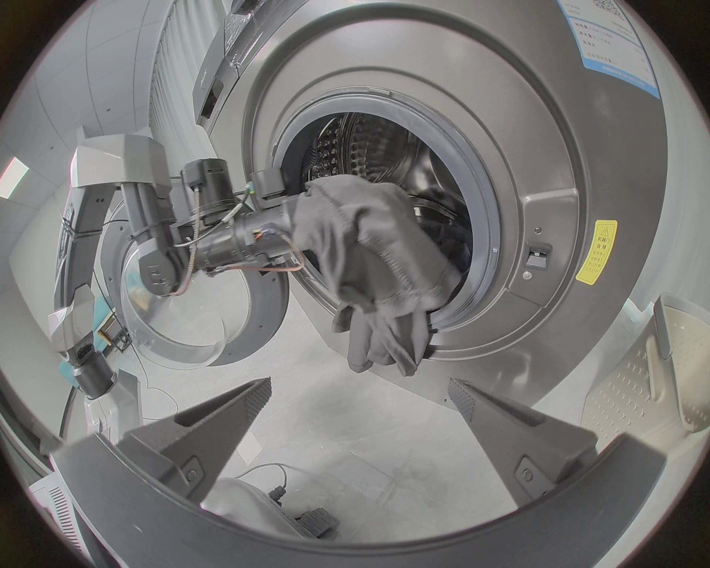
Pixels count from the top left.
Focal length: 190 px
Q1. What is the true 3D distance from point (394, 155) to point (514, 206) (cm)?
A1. 37.7 cm

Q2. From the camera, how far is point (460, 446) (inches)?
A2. 13.1 in

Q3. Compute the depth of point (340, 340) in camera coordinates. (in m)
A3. 0.560 m

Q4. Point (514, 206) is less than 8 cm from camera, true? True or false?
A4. False

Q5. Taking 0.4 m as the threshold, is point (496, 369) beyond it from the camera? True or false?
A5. False

